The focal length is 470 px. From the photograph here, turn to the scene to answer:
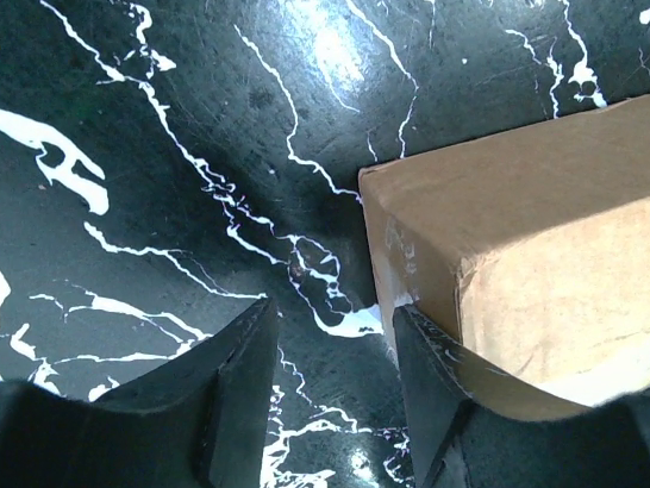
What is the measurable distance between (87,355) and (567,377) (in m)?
0.157

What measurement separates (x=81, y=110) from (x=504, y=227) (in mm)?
121

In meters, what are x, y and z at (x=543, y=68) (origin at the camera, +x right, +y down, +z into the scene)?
(0.080, -0.064, 0.167)

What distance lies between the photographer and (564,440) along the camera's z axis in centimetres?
4.4

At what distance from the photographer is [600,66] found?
172 millimetres

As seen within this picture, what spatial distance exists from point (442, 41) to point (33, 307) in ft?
0.527

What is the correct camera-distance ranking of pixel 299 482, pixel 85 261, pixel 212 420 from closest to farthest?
pixel 212 420
pixel 85 261
pixel 299 482

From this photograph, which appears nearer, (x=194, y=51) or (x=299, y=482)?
(x=194, y=51)

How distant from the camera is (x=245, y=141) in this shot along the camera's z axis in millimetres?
150

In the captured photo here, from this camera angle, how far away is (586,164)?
0.445ft

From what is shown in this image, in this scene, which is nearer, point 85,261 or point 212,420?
point 212,420

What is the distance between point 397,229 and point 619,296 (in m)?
0.063

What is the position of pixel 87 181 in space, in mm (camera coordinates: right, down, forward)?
(-72, -19, 143)

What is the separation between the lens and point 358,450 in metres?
0.222

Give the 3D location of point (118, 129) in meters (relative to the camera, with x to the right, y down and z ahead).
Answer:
(-0.061, -0.034, 0.140)

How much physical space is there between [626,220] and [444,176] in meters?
0.054

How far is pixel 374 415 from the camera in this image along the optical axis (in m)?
0.215

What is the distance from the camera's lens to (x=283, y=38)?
0.141m

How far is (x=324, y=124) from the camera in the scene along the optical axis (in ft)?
0.507

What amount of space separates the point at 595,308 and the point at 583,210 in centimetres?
2.7

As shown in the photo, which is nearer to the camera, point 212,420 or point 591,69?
point 212,420

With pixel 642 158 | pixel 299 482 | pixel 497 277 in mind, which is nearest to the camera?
pixel 497 277

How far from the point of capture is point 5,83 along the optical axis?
12.8 centimetres
